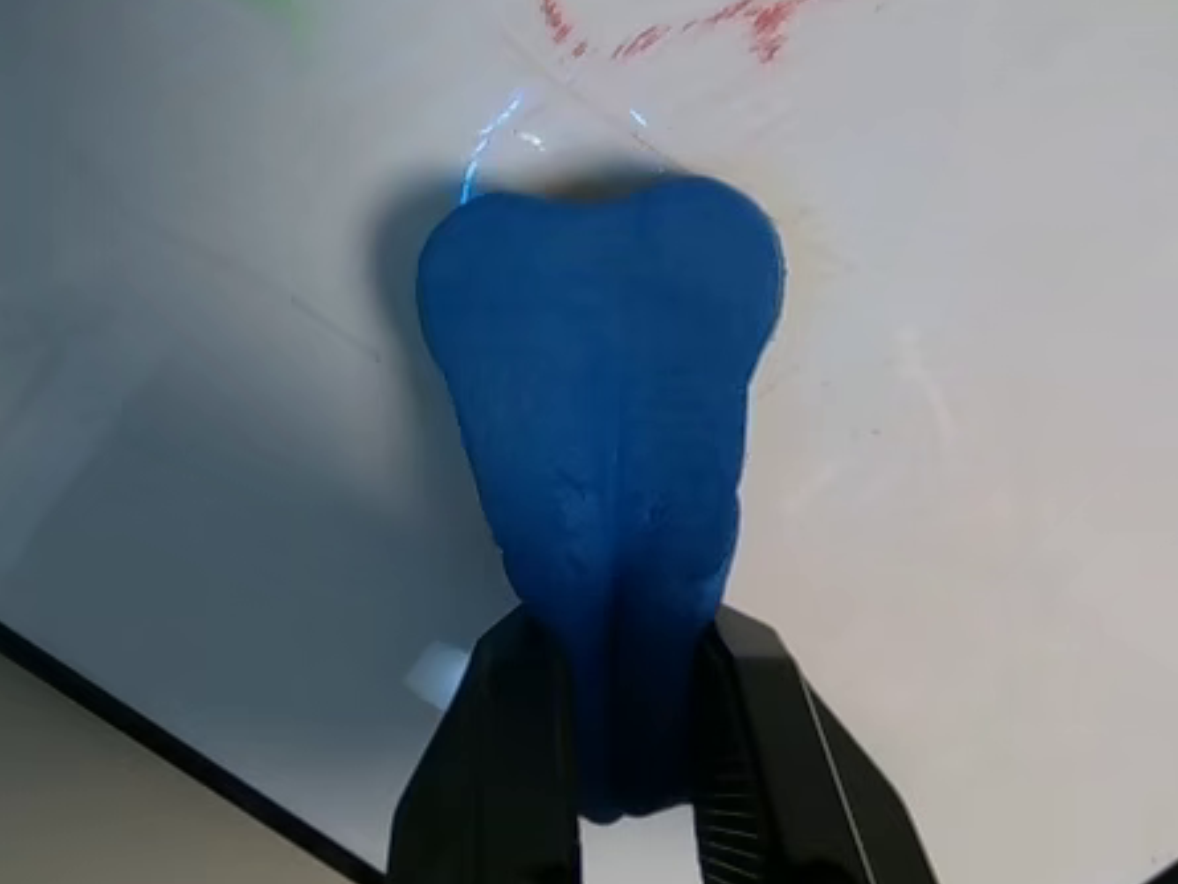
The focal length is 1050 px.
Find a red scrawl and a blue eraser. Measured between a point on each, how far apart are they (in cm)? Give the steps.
Red scrawl: at (763, 11), depth ≈ 12.2 cm
Blue eraser: at (596, 334), depth ≈ 11.3 cm
Difference across the image ≈ 4.5 cm
Depth difference = 12.2 - 11.3 = 0.9 cm
Distance = sqrt(difference across the image^2 + depth difference^2) = sqrt(4.5^2 + 0.9^2) = 4.6 cm
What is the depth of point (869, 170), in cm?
13.0
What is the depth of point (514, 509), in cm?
11.7
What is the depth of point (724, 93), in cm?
12.6
